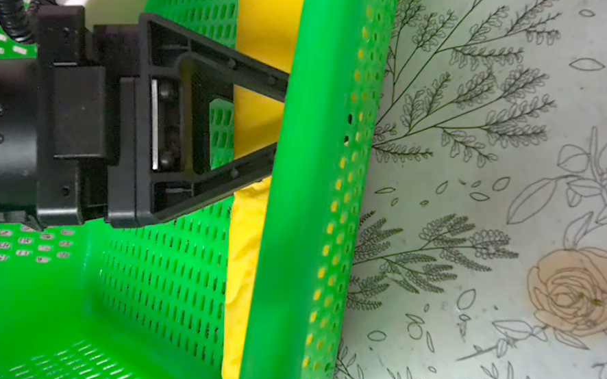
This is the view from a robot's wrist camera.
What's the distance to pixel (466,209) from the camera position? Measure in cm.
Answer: 18.2 cm
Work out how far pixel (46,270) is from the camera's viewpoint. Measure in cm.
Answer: 28.9 cm
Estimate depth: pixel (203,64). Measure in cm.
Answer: 15.5 cm
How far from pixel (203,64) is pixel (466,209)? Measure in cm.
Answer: 11.1 cm
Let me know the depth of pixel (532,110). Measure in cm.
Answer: 17.3 cm
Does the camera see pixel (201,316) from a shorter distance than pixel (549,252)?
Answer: no
